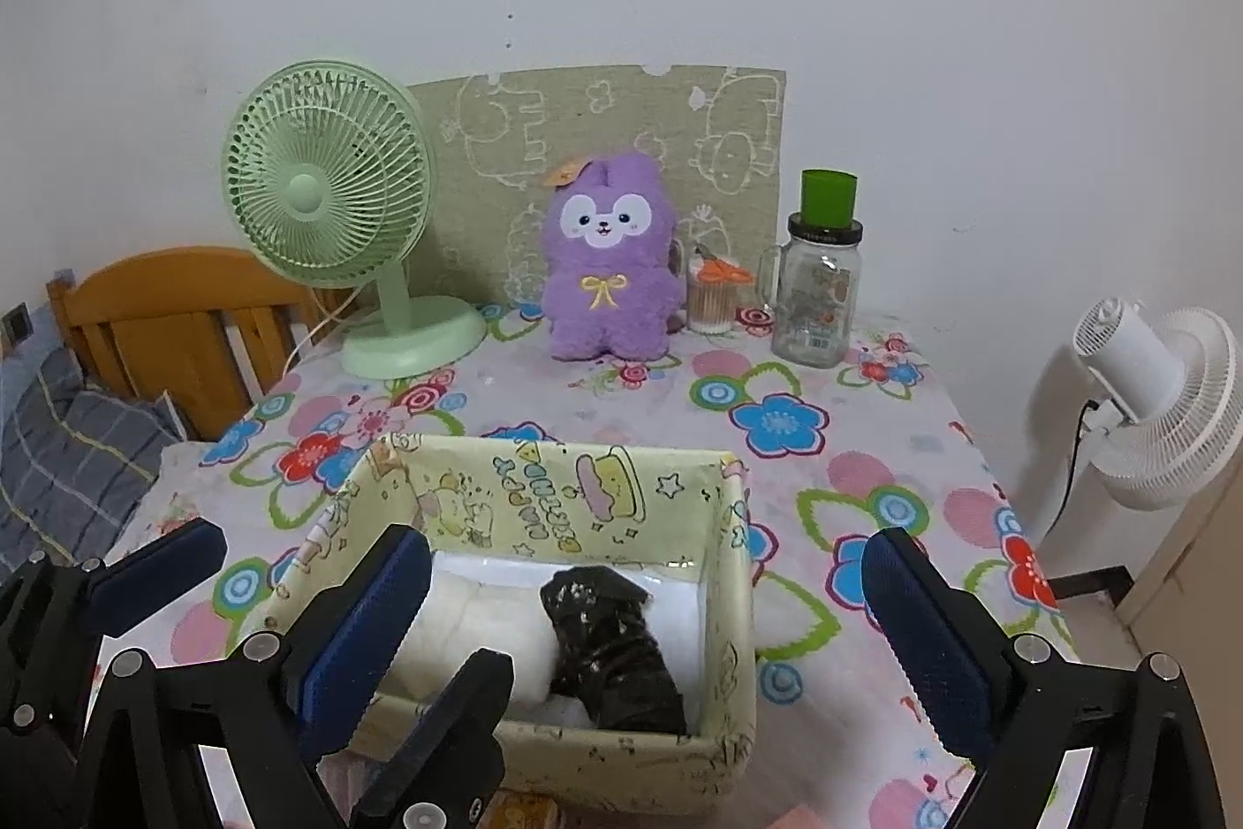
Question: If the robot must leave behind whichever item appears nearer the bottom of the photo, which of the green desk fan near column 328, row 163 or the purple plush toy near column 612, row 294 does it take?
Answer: the green desk fan

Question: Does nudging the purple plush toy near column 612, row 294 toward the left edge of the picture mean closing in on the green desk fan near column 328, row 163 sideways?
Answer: yes

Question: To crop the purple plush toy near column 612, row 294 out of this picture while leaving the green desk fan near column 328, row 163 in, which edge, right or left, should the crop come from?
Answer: right

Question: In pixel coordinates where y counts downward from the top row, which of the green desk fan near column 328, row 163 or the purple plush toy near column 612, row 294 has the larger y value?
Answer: the purple plush toy

